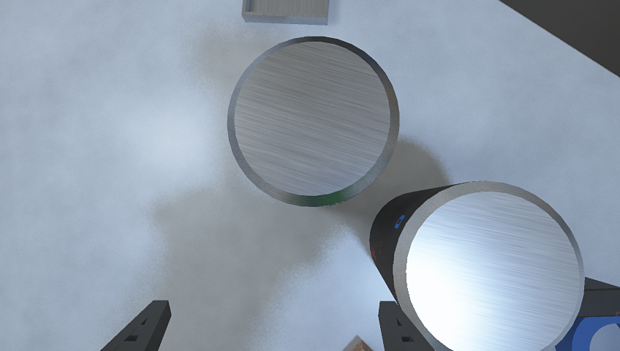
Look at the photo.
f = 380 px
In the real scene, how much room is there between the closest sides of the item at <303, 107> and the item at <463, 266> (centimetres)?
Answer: 1.8
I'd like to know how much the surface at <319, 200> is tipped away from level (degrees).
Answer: 45
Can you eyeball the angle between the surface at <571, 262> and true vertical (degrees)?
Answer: 90
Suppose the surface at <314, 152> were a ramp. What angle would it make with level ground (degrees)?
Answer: 0
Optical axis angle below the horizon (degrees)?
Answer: 84
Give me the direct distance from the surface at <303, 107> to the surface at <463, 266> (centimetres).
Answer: 8.0
